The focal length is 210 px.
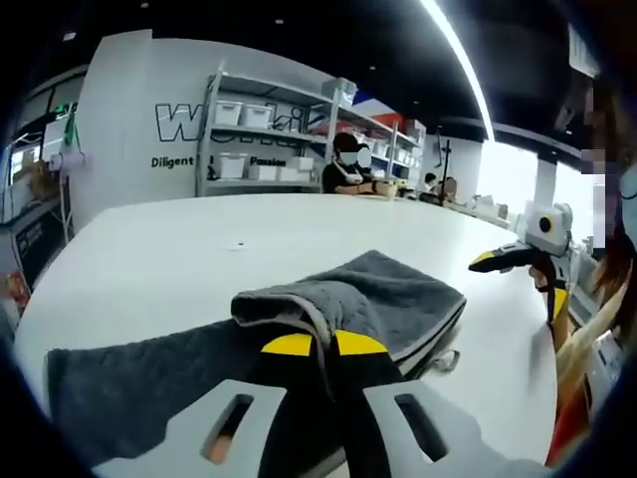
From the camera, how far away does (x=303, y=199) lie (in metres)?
1.007

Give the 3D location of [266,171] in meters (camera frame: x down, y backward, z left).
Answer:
(-0.741, -2.195, 0.612)

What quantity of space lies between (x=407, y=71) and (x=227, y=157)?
9.769ft

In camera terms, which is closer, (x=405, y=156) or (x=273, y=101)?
(x=273, y=101)

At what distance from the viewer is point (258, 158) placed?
2594 millimetres

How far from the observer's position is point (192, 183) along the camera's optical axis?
6.985ft

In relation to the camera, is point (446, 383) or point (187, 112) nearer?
point (446, 383)

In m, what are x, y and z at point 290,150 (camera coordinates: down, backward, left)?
(-1.281, -2.866, 0.460)

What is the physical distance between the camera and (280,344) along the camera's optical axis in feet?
0.301

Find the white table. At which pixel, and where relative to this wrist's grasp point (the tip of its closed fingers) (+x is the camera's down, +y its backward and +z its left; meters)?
(199,249), offset (-0.030, -0.233, 0.232)

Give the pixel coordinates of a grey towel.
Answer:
[388,294]

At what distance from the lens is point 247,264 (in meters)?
0.337

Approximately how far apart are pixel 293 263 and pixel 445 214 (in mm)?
1341

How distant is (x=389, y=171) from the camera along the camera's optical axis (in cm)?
356.1

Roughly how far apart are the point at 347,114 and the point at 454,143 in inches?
161.88

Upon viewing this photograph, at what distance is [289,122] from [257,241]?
2827mm

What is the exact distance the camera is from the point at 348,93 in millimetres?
2445

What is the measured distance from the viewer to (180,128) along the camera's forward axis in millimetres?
1780

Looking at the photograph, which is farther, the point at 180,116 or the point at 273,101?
the point at 273,101
